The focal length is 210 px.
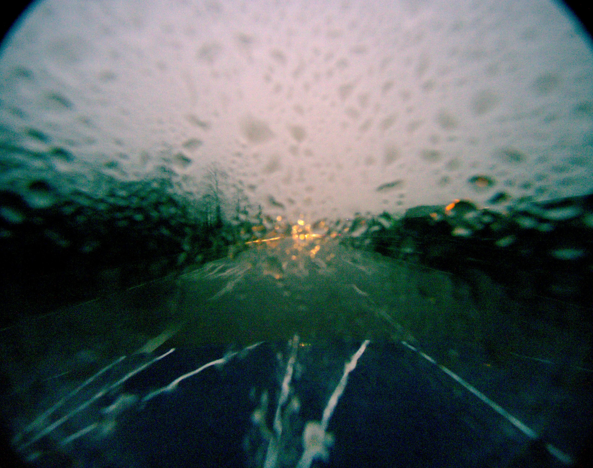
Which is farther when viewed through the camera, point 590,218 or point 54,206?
point 54,206

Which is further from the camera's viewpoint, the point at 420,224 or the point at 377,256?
the point at 420,224

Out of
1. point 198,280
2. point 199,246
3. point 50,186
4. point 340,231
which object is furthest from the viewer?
point 340,231

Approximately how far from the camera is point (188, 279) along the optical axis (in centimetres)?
873

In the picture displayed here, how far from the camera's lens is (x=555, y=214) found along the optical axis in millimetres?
18436

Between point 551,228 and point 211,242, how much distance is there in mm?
39752

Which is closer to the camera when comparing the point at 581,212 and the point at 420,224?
the point at 581,212

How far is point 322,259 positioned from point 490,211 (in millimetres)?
51612

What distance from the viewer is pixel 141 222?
12.7m

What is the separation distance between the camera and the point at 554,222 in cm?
1704

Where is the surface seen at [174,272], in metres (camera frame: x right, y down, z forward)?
(-6.01, 1.78, 10.14)

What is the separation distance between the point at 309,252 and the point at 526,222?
2031 centimetres

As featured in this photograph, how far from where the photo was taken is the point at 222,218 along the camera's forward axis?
50.0 metres

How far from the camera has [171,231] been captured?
12619 mm

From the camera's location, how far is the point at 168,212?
12.6 meters

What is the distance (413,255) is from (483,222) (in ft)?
59.5

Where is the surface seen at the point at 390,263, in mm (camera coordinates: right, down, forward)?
(4775, 1387, 10723)

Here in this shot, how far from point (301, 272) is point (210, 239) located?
30.7 metres

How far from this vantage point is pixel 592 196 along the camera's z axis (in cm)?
2969

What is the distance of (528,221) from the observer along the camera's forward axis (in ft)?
61.7

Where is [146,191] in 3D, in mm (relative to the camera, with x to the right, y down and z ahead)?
(-9192, -2719, 12657)

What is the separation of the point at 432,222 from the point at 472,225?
28.2ft

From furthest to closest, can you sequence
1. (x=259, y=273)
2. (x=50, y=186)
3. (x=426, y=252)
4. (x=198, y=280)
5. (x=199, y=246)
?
(x=50, y=186) > (x=199, y=246) > (x=426, y=252) > (x=259, y=273) > (x=198, y=280)
